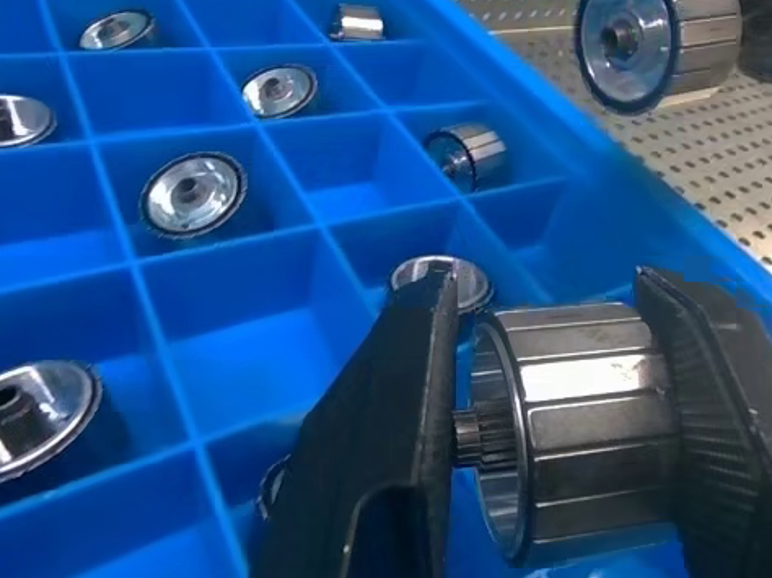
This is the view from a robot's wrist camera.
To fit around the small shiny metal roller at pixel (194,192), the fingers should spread 3.2 centimetres.
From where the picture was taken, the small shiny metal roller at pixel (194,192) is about 20.2 centimetres away.
